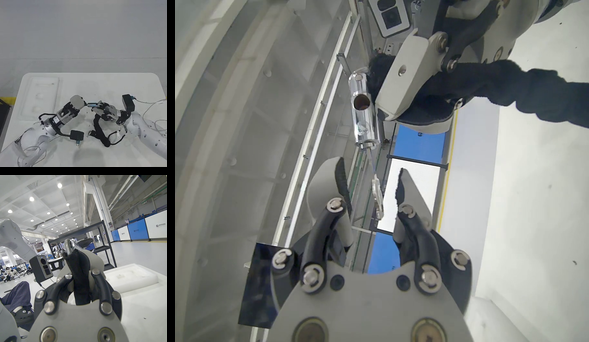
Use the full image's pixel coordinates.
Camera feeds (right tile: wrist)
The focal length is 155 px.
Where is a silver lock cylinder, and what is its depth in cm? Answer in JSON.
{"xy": [360, 107], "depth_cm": 10.9}
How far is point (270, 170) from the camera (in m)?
3.604
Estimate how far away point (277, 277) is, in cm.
6.4
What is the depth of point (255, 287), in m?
2.429
